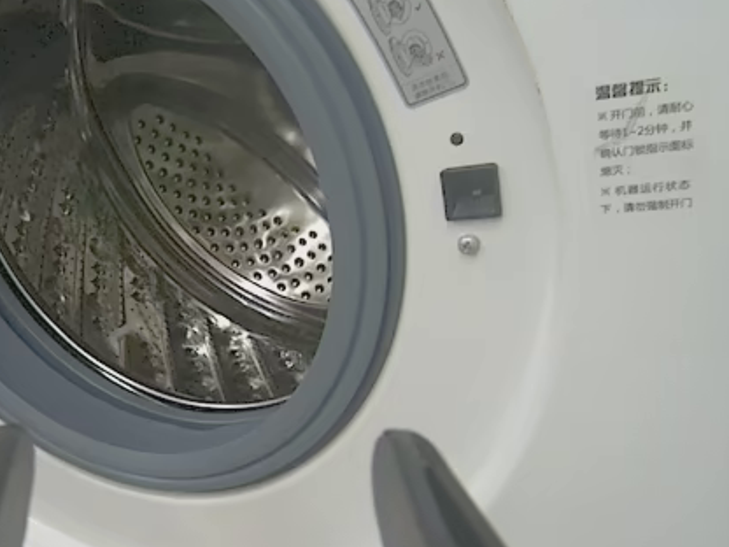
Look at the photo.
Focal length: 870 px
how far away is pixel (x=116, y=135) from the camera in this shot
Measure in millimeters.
741 mm

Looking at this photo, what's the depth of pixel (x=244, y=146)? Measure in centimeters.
71.5 cm

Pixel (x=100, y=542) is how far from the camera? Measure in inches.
20.4 in

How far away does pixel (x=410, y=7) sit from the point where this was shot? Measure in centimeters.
32.9 cm

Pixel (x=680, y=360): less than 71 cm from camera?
Yep

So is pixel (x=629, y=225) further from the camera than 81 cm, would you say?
Nope

